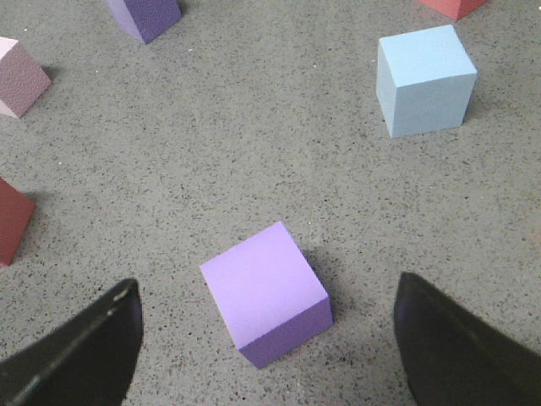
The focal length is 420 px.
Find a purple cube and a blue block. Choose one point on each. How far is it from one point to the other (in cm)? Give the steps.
Purple cube: at (271, 299), depth ≈ 24.8 cm
Blue block: at (427, 74), depth ≈ 32.4 cm
Offset in the image plane ≈ 19.7 cm
Depth offset = 32.4 - 24.8 = 7.6 cm
Total distance = √(offset in the image plane² + depth offset²) = √(19.7² + 7.6²) = 21.1 cm
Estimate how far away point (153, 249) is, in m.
0.35
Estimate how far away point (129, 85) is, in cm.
46.7
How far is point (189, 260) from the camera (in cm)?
33.8
